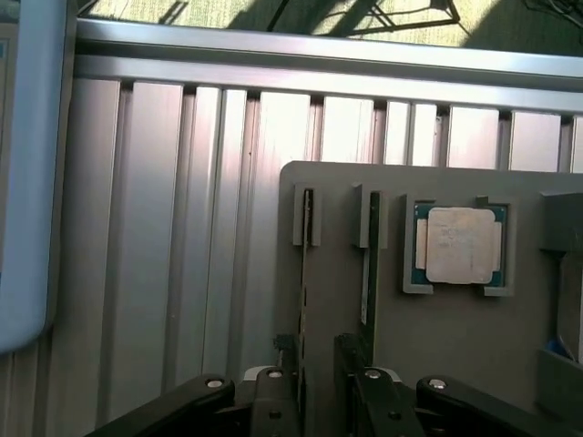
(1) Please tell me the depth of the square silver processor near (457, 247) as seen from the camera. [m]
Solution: ~0.202 m
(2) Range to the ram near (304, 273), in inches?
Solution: ~8.1 in
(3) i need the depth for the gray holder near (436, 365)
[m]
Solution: ~0.214 m
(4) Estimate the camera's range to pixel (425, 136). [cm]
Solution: ~22.4 cm
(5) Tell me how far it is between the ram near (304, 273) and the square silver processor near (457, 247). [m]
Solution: ~0.088 m
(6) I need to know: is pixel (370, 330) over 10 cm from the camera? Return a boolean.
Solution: True
